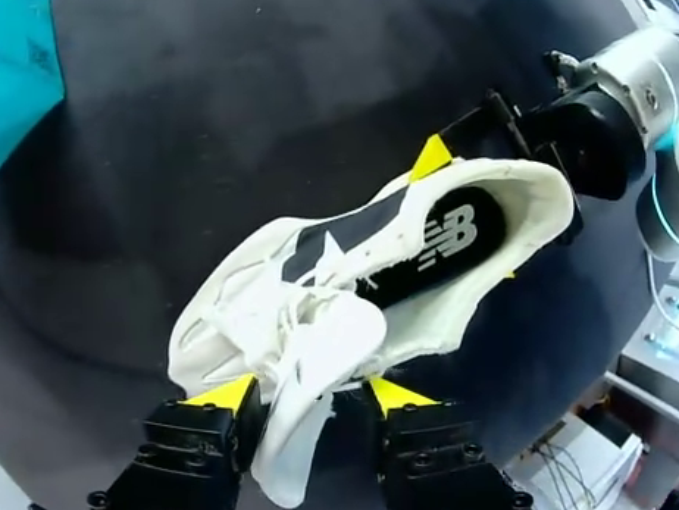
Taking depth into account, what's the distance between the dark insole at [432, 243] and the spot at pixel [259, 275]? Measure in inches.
4.8 inches.
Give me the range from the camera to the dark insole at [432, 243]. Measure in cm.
21.5 centimeters.
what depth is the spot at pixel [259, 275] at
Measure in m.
0.180 meters.
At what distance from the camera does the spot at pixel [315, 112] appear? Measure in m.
0.227 meters.
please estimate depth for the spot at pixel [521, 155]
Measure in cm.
20.1 centimeters.
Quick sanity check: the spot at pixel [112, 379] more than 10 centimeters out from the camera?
Yes.
